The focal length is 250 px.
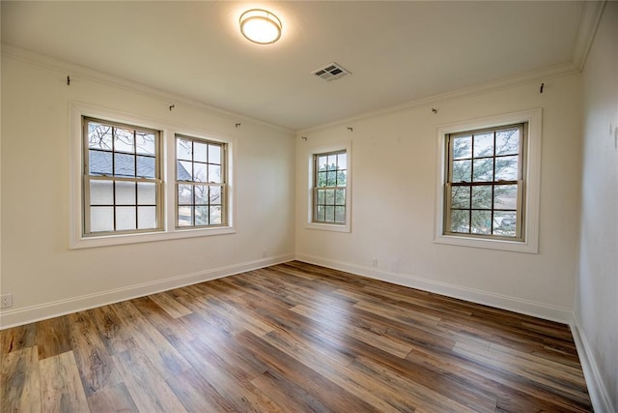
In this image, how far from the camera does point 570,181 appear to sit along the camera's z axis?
2.64 metres

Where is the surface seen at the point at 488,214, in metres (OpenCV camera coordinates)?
(2.29, 0.10, 3.23)

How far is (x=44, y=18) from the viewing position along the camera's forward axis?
2080 mm

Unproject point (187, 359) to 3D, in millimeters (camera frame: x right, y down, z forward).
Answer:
(-966, 1216, 2018)

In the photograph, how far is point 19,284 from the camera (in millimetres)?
2527

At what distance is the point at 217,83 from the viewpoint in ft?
10.4

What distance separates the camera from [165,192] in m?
3.54

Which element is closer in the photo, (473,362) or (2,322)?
(473,362)

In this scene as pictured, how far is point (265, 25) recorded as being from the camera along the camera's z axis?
202 cm

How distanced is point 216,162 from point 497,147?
159 inches

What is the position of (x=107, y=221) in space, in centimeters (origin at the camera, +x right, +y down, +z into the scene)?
(-249, 19, 313)

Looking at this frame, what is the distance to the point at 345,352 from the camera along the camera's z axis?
213 centimetres

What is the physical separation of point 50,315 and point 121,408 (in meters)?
1.95

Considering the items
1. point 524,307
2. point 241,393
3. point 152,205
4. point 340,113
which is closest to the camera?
point 241,393

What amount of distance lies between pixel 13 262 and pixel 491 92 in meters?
5.52

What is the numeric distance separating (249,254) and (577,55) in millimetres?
4798

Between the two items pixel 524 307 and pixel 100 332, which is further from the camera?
pixel 524 307

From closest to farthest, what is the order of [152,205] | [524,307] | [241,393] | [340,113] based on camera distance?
[241,393] < [524,307] < [152,205] < [340,113]

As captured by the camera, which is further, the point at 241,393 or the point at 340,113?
the point at 340,113

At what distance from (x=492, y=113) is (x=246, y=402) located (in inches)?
151

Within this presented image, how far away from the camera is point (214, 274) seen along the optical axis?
4.04 m

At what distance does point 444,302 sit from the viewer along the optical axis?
126 inches

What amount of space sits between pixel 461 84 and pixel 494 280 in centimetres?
242
